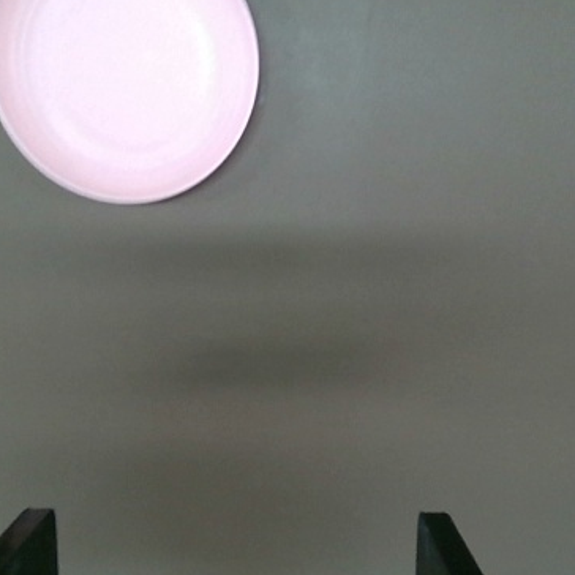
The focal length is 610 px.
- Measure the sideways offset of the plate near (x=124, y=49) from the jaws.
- Left: 10.5 centimetres.
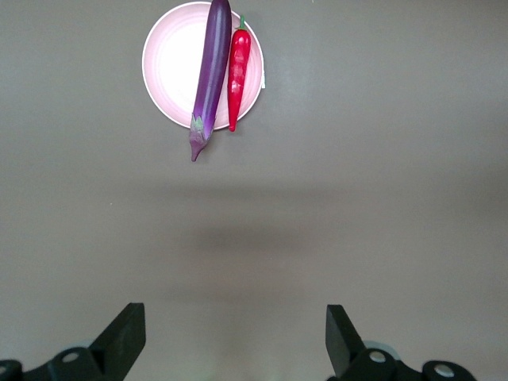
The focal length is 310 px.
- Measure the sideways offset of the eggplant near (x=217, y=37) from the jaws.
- Left: 4.7 centimetres.
